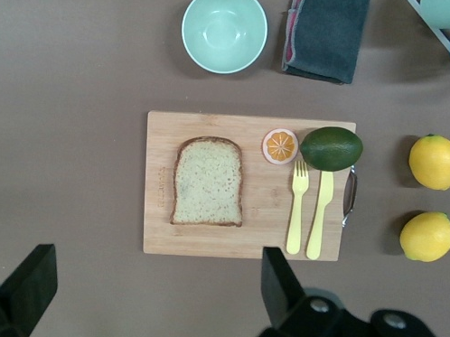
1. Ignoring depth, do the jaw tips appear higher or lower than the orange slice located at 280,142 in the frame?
lower
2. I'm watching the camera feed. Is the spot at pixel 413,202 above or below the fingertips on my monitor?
above
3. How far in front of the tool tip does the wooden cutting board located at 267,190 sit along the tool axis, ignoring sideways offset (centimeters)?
39.1 cm
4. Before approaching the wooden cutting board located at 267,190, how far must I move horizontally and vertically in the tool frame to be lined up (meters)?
right by 0.146 m, down by 0.086 m
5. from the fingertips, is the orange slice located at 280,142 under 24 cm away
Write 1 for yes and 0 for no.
0
